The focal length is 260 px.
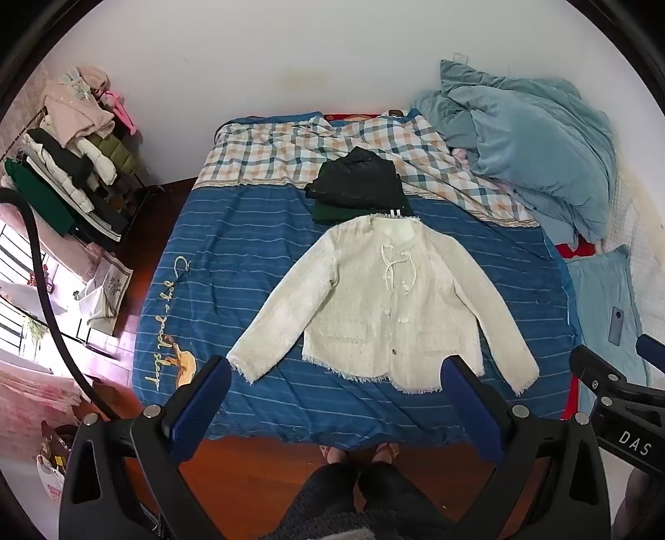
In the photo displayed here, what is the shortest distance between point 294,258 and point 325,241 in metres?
0.111

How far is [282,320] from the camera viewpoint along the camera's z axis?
0.698 meters

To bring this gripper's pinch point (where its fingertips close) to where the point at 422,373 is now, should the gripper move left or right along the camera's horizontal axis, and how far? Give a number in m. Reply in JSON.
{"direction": "right", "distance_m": 0.231}

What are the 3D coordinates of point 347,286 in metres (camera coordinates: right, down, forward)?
(0.041, 0.004, 0.738)

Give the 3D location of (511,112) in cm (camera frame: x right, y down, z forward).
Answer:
(63.3, -61.6, 58.3)

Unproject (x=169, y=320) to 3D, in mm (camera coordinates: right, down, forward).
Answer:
(-548, 117, 722)

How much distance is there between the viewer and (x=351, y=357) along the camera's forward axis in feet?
2.124

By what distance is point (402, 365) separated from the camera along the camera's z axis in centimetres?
62.4

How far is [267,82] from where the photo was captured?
3.193 feet

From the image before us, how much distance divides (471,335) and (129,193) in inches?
99.91

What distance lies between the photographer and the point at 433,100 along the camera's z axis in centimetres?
88.2

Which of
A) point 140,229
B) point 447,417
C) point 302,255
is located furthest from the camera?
point 140,229

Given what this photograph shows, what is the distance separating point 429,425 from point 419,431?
0.105ft

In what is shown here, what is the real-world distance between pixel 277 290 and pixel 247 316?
0.120 metres

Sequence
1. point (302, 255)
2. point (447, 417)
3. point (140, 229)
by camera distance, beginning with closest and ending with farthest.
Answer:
point (447, 417)
point (302, 255)
point (140, 229)

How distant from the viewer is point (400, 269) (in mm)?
748

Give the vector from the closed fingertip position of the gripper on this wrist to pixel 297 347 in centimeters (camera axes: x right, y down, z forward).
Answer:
(-9.7, 13.3, 53.7)

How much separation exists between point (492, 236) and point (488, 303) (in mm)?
283

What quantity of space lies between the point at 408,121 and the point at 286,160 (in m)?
0.589

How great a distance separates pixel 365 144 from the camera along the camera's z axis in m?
0.988

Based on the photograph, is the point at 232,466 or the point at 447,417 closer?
the point at 447,417

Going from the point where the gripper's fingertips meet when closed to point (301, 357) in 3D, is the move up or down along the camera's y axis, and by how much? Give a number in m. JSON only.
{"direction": "down", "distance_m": 0.156}

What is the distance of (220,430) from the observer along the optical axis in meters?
0.594

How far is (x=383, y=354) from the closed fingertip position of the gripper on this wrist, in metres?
0.549

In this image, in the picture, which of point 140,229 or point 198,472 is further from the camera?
point 140,229

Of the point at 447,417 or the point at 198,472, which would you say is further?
the point at 198,472

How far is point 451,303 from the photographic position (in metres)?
0.685
